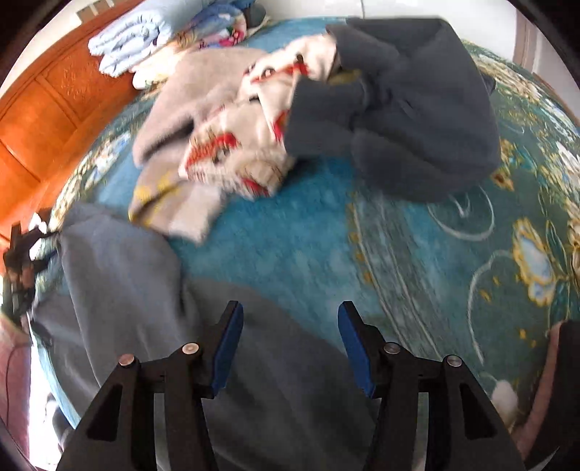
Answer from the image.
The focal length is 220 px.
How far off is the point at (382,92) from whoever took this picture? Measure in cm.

10.6

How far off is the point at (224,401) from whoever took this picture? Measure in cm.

12.0

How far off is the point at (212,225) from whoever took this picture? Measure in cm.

19.1

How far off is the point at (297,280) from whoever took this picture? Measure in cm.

15.4

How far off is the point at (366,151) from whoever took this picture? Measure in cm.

11.6

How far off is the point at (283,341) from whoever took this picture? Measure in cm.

13.7

